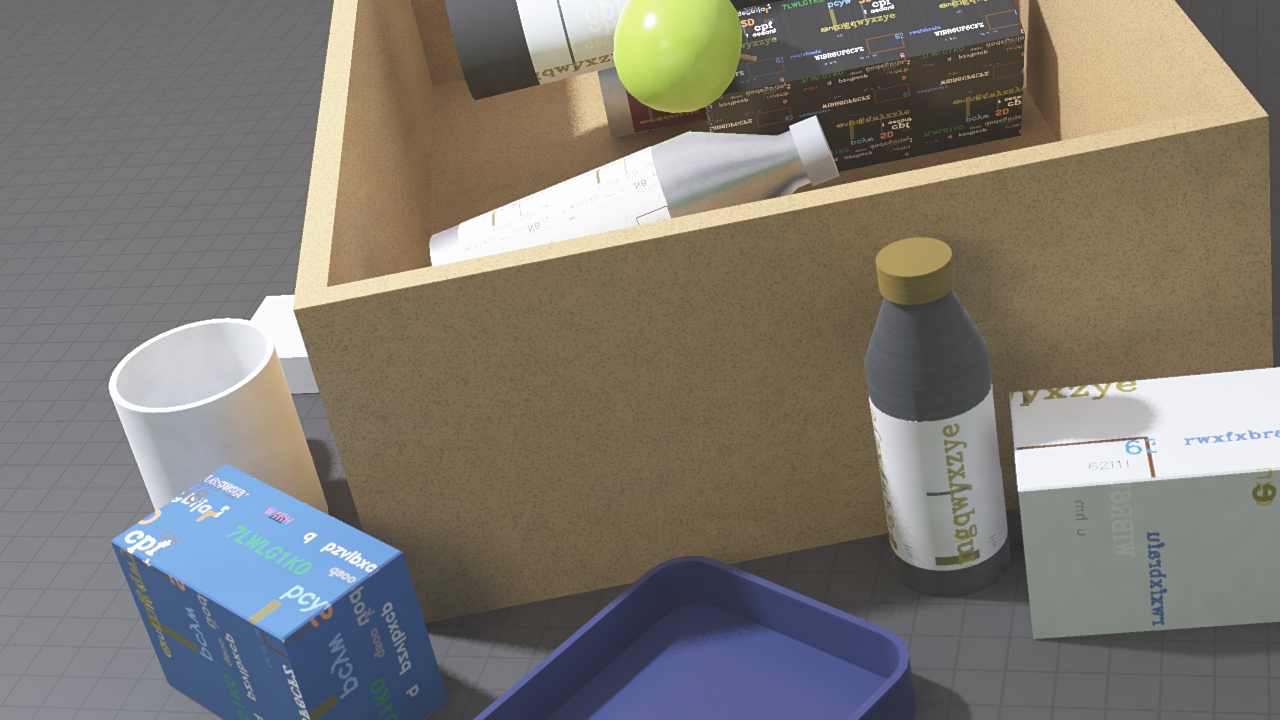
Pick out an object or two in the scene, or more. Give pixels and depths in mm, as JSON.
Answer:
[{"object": "bottle", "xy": [935, 427], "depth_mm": 813}]

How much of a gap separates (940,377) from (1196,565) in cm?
12.5

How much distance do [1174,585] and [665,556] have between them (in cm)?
22.3

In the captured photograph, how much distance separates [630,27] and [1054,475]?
401 mm

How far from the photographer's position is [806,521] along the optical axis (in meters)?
0.898

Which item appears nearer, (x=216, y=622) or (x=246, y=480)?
(x=216, y=622)

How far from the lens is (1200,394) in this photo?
819 mm

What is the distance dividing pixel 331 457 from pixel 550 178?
289 mm

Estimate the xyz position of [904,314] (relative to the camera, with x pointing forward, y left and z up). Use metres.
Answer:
(0.800, -0.104, 0.018)

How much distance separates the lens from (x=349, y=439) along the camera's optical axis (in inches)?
33.72

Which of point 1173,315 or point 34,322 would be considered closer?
point 1173,315

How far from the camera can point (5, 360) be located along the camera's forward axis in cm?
119.1

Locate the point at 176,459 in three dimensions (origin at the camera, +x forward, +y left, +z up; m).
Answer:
(0.928, 0.212, -0.046)

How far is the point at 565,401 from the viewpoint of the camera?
85.5cm

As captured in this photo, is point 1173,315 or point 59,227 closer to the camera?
point 1173,315

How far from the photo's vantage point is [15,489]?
3.507 ft

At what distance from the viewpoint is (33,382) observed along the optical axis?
1163 millimetres

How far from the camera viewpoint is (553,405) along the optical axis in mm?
856
